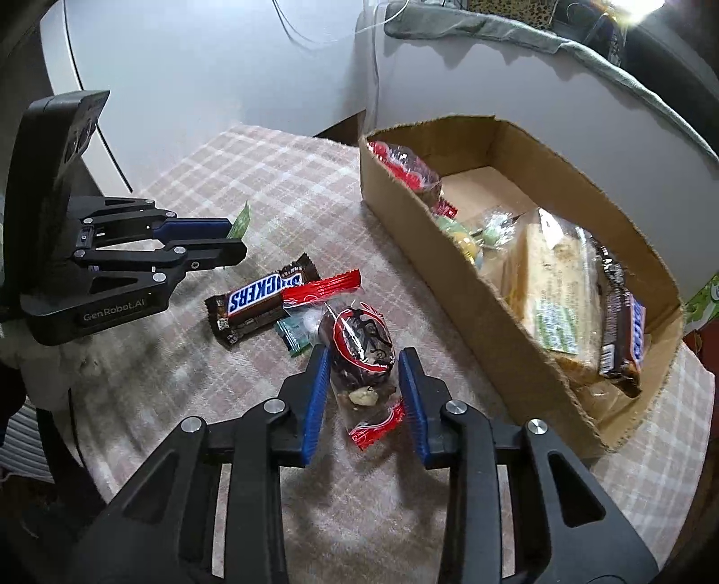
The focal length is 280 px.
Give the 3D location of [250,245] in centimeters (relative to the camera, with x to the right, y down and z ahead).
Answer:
(-9.2, -3.2, 21.6)

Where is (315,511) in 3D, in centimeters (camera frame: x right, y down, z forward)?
(-2.4, 12.2, 11.0)

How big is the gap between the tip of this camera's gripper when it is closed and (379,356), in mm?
8

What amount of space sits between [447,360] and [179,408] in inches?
6.92

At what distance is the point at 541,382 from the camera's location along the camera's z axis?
0.098 m

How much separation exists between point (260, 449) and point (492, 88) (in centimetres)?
67.6

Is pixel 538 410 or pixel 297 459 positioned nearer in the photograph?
pixel 297 459

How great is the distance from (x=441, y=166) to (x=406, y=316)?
15.9 centimetres

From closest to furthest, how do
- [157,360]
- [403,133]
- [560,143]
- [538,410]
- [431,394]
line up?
[431,394] < [538,410] < [157,360] < [403,133] < [560,143]

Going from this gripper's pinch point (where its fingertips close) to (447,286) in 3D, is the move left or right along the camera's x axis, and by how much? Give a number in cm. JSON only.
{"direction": "right", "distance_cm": 4.9}

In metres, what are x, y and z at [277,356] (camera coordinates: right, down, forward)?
(-0.052, 0.045, 0.164)

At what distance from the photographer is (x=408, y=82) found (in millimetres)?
547

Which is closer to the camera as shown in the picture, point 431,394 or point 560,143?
point 431,394

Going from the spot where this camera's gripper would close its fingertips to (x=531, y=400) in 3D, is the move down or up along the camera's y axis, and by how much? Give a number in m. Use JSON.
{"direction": "down", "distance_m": 0.022}

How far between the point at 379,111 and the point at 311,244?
640 mm

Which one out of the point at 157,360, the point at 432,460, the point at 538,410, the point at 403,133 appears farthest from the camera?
the point at 403,133

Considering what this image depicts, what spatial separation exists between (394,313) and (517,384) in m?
0.089

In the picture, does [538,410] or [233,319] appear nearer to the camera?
[538,410]

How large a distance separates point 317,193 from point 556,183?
0.748ft

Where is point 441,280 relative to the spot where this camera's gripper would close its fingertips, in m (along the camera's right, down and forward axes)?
(0.047, -0.038, 0.030)

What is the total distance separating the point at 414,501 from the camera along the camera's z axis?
11.3 centimetres

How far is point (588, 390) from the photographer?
113mm

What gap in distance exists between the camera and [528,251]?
6.10 inches

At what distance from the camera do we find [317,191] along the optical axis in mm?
250

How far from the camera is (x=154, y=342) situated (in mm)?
164

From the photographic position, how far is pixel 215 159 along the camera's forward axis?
1.011 ft

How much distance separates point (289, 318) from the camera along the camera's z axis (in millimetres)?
173
